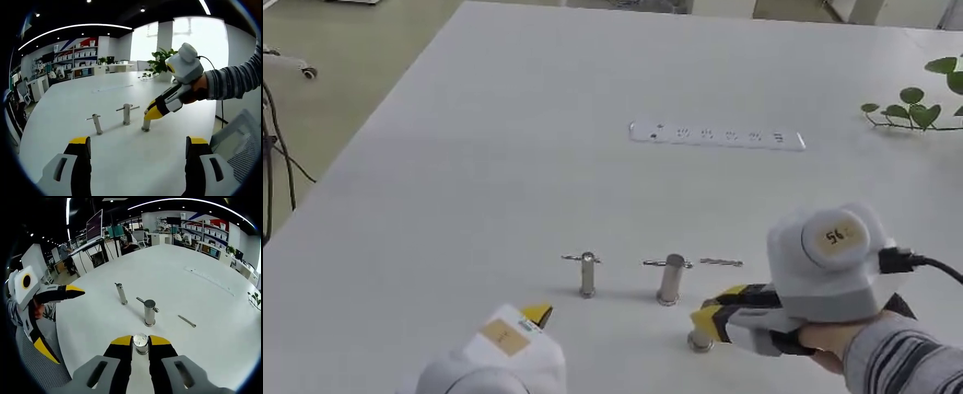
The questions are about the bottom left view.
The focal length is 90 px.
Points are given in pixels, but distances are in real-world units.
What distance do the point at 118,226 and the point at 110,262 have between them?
4.535ft

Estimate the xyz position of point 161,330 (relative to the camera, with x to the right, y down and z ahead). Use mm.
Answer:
(57, 71, 171)

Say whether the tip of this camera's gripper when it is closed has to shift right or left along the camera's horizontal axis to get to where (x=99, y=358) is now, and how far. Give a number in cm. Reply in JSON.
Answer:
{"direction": "left", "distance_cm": 3.4}

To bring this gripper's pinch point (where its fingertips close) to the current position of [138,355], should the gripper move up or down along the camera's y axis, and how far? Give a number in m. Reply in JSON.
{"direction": "down", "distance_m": 0.049}

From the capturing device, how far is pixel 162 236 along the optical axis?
275.0 cm

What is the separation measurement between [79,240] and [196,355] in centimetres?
560.6

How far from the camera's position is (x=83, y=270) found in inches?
64.62

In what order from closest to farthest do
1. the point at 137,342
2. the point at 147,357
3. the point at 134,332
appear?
1. the point at 137,342
2. the point at 147,357
3. the point at 134,332

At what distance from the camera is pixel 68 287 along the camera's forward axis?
0.15 meters

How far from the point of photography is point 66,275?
2.84 m

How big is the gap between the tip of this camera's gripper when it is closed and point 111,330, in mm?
86

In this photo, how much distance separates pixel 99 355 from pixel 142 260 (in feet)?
1.57

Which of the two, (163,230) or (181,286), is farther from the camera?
(163,230)

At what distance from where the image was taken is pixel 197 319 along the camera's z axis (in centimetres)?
17.1

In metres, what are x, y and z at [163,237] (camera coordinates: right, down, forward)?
(1.136, -2.470, 2.809)

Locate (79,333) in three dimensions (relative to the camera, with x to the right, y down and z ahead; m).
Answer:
(-0.149, 0.094, 0.181)

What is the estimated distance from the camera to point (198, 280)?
285 mm

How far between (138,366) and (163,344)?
0.290ft

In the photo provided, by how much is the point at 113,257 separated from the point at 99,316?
2.02 meters

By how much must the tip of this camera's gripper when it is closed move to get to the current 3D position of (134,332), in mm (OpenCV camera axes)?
(-6, 13, 51)

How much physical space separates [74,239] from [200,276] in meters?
4.68

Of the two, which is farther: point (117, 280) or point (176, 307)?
point (117, 280)

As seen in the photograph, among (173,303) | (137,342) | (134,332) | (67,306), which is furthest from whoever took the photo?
(67,306)

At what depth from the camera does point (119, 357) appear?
0.06 metres

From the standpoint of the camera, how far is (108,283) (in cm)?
33.0

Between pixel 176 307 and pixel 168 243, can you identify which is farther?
pixel 168 243

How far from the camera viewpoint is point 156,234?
2.68 metres
